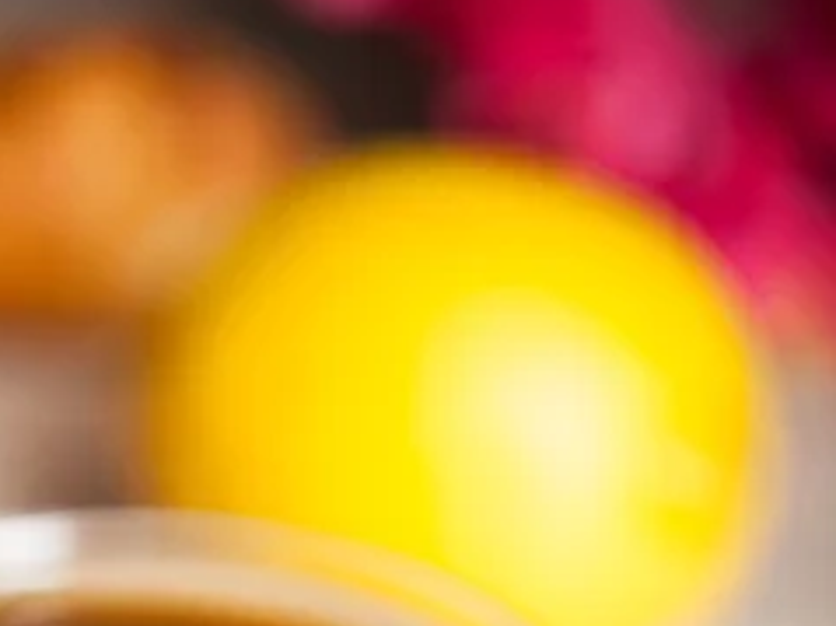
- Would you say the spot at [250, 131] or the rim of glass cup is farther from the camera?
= spot at [250, 131]
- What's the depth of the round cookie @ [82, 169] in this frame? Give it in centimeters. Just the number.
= 57.6
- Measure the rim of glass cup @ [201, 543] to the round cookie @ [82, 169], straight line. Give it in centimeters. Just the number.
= 16.9
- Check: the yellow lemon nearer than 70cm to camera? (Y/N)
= Y.
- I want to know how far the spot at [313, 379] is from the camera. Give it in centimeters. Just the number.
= 48.3
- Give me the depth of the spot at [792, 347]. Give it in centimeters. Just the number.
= 59.1
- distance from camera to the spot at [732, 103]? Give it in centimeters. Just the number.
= 57.7
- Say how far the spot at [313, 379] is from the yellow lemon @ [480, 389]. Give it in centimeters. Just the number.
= 2.2
